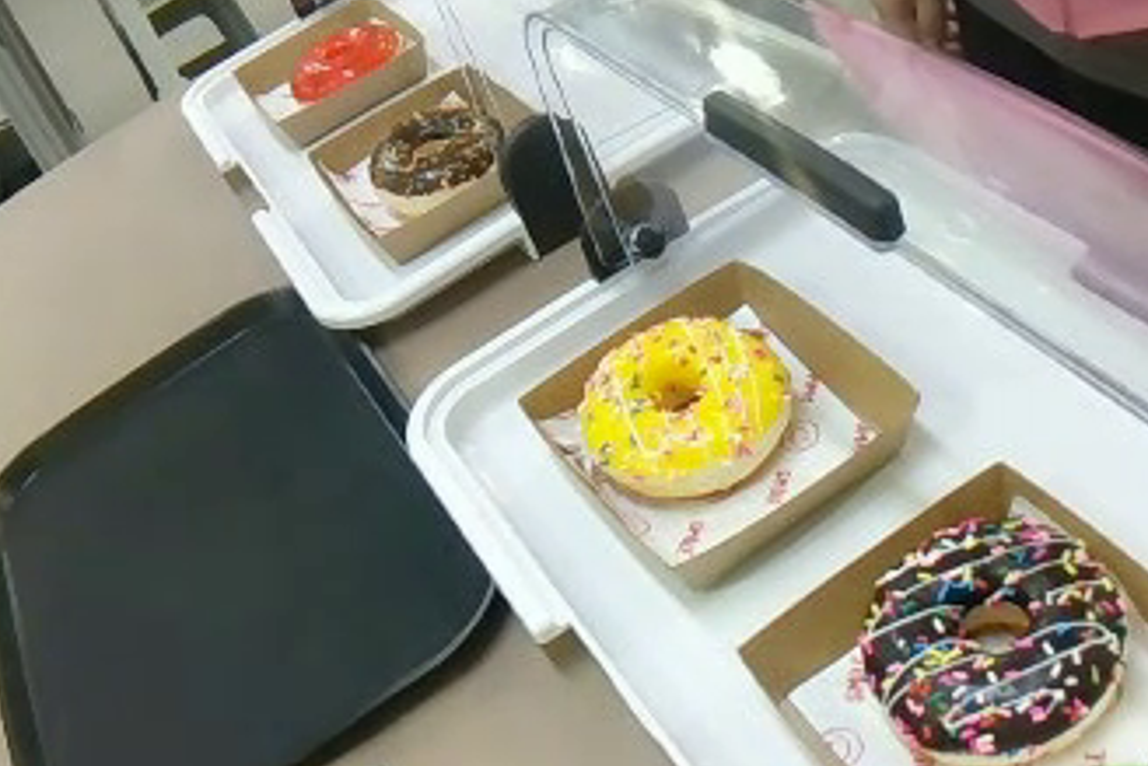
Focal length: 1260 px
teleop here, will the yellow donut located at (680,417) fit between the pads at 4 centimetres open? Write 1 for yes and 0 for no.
0
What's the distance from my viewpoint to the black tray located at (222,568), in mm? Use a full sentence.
The range from the camera to the black tray located at (222,568) is 610 millimetres.
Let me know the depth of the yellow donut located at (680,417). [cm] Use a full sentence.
From the viewpoint of this photo, the yellow donut located at (680,417) is 54.5 centimetres away.
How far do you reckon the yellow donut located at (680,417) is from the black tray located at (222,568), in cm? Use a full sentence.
The distance separating the yellow donut located at (680,417) and the black tray located at (222,568) is roughly 25.5 centimetres.
